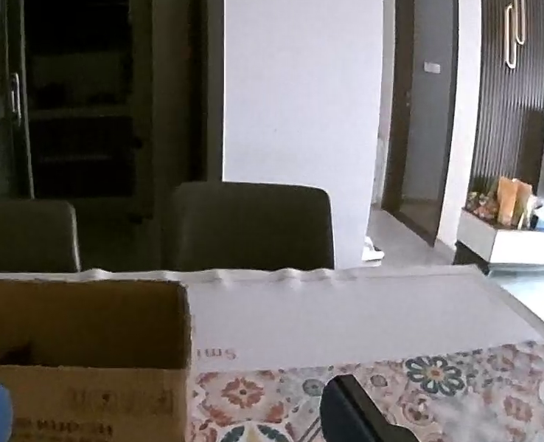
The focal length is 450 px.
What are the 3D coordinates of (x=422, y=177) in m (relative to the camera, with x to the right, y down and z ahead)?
(1.278, -0.374, 3.690)

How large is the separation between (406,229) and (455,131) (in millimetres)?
921

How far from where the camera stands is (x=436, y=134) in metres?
3.47

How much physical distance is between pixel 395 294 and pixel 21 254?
2.325 ft

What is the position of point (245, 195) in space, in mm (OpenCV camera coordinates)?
(-57, -55, 1013)

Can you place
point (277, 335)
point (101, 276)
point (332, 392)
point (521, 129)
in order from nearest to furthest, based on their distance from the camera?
1. point (332, 392)
2. point (277, 335)
3. point (101, 276)
4. point (521, 129)

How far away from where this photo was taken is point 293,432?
0.46 m

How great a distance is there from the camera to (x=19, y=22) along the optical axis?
54.01 inches

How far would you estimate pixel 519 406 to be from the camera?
0.52 metres

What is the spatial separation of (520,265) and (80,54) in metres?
2.64

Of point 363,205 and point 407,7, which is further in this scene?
point 407,7

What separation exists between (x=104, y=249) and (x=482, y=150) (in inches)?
92.29

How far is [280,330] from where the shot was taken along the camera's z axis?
0.66m

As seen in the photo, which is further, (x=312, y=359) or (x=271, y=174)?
(x=271, y=174)

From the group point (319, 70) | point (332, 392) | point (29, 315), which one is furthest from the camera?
point (319, 70)

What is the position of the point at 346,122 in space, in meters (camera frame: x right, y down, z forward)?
(0.289, -0.364, 1.669)

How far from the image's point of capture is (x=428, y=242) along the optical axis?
331.2 centimetres

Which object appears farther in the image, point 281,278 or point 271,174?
point 271,174

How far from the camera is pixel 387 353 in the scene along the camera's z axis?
62.0cm

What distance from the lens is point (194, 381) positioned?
527 mm

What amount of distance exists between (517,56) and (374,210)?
1859 mm

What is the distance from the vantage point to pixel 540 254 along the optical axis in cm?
255.4

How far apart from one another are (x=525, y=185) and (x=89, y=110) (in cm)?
237.8
